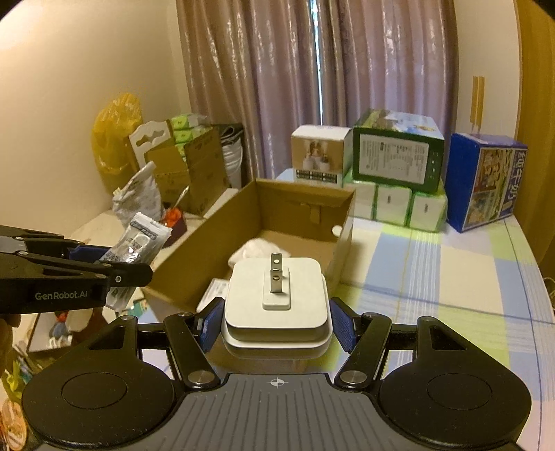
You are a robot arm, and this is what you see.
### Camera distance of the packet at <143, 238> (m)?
0.200 metres

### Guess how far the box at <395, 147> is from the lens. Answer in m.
0.483 metres

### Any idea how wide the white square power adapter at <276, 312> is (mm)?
50 millimetres

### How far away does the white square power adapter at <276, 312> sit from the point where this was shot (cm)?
12.0 centimetres

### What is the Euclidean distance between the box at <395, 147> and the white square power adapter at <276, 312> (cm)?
49.8 centimetres

